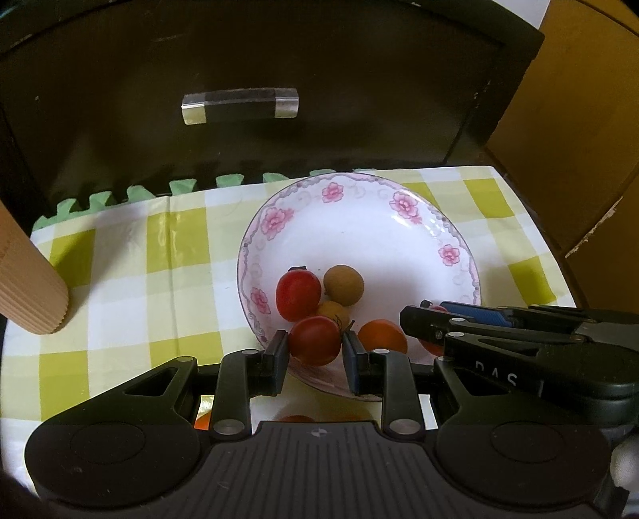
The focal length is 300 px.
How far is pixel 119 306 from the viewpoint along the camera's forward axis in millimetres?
193

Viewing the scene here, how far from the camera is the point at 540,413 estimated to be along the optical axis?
54mm

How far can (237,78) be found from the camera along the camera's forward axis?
187 millimetres

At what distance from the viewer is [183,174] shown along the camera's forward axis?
0.254m

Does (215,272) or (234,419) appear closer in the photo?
(234,419)

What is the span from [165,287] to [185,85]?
158mm

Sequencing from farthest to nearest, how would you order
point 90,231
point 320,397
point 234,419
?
point 90,231 → point 320,397 → point 234,419

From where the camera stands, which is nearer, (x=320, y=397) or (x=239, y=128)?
(x=320, y=397)

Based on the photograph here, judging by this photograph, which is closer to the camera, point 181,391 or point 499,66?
point 181,391

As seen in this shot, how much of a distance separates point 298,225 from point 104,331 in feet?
0.581

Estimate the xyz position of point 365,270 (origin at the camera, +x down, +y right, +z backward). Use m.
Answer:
(0.000, 0.037, -0.234)

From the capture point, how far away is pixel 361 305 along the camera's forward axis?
0.220 metres

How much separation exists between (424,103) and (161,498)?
12.19 inches

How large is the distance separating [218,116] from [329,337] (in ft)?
0.585

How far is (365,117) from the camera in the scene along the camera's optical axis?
24.5 centimetres

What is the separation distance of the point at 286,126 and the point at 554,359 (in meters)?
0.250

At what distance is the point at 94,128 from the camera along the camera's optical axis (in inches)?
7.05

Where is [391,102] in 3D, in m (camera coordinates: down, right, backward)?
(-0.151, 0.066, -0.233)

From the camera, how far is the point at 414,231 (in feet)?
0.823

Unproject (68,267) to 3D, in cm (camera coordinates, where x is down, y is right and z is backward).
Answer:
(-0.3, -22.1, -19.6)

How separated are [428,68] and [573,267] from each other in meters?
0.640

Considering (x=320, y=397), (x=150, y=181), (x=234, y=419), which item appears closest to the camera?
(x=234, y=419)

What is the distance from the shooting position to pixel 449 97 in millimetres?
232
